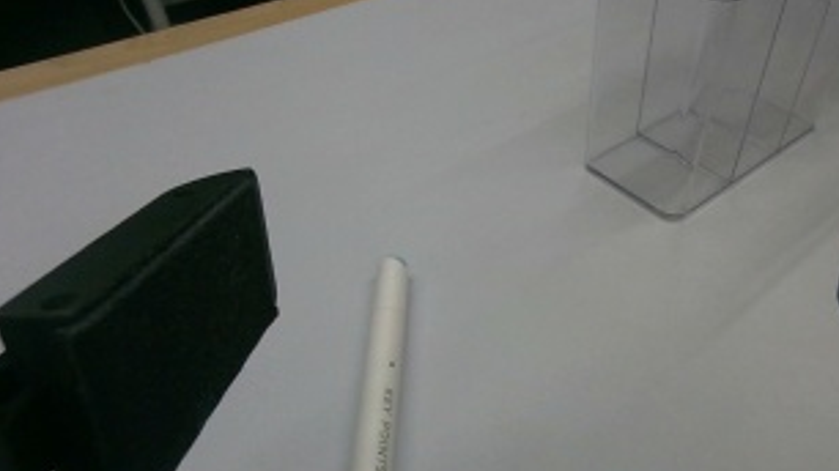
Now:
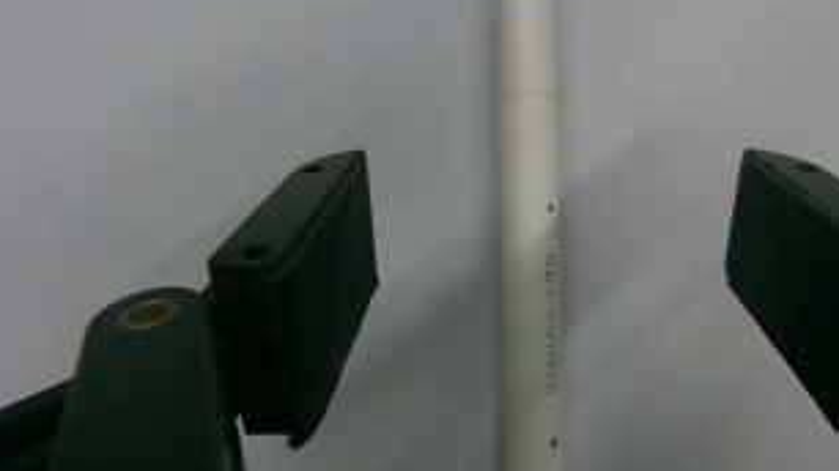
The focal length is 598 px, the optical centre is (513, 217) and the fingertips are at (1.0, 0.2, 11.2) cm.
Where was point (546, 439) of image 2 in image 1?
out of view
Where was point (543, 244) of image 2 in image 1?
[384, 381]
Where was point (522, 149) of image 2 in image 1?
[377, 333]
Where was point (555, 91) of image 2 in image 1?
[403, 309]
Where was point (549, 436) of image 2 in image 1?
out of view
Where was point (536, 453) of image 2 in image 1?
out of view
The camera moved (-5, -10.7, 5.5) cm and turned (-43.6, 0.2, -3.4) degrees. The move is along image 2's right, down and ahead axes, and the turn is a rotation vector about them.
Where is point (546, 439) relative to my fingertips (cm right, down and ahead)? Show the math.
Same point in image 1: out of view, so can't triangulate
Depth by eye: about 12.7 cm
Right of the camera = (x - centre x) * depth / focal length = (546 - 513) * 12.7 / 598 = 0.7 cm
Down from the camera = (y - centre y) * depth / focal length = (439 - 217) * 12.7 / 598 = 4.7 cm
From the fingertips = (right, down, depth) - fingertips = (0.7, 4.7, 12.7) - (1.0, 0.2, 11.2) = (-0.3, 4.5, 1.5) cm
Between the fingers? no
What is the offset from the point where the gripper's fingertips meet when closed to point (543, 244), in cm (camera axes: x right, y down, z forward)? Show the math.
Same point in image 1: (384, 381)
Lens distortion: small
Without the rotation = (384, 381) rotated by (43.6, -0.2, 3.4) degrees = (373, -114)
Parallax in y = -114 - 244 = -358 px
Pixels from centre = -114 - 217 = -331 px
Depth = (focal length * move down - pixels from centre * move ahead) / parallax = (598 * (-10.7) - (-331) * 5.5) / (-358) = (-6398.6 - (-1820.5)) / (-358) = -4578.1 / (-358) = 12.8 cm
Right of the camera = (x - centre x) * depth / focal length = (543 - 513) * 12.8 / 598 = 0.6 cm
Down from the camera = (y - centre y) * depth / focal length = (244 - 217) * 12.8 / 598 = 0.6 cm
From the fingertips = (right, down, depth) - fingertips = (0.6, 0.6, 12.8) - (1.0, 0.2, 11.2) = (-0.4, 0.4, 1.6) cm
Between the fingers? maybe
